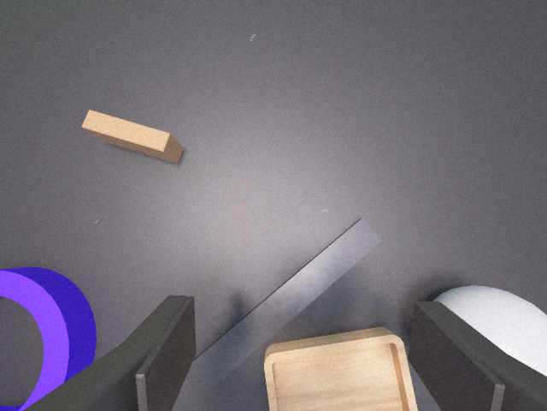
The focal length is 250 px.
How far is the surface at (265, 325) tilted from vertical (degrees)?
approx. 90°
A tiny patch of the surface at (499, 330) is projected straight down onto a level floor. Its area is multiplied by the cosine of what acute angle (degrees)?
approx. 38°
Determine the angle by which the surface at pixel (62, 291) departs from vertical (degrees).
approx. 0°
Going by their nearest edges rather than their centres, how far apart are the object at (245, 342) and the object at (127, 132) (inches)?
approx. 4.7 inches
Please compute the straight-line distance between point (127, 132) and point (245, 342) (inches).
approx. 6.4 inches
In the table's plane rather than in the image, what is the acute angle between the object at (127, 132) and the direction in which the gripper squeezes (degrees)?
approx. 16°
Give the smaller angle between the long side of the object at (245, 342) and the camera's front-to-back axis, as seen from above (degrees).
approx. 51°
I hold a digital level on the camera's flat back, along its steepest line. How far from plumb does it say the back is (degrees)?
approx. 81°
